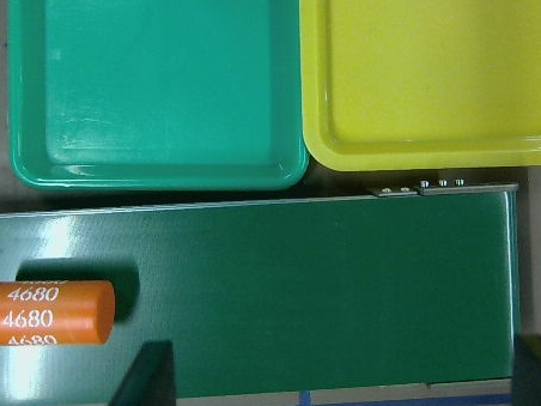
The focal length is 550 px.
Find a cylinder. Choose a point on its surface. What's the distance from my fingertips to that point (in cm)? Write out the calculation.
Where the fingertips would meet: pixel (339, 354), depth ~ 16.0 cm
Cylinder: pixel (25, 311), depth ~ 40.6 cm
Forward = object depth - fingertip depth = 40.6 - 16.0 = 24.6 cm
Right of the fingertips ~ -21.5 cm
Down from the fingertips ~ 6.2 cm
Distance = sqrt(forward**2 + right**2 + down**2) = sqrt(24.6**2 + (-21.5)**2 + 6.2**2) = 33.3 cm
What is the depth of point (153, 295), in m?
0.434
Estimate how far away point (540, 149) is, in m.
0.485
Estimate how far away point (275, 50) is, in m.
0.497
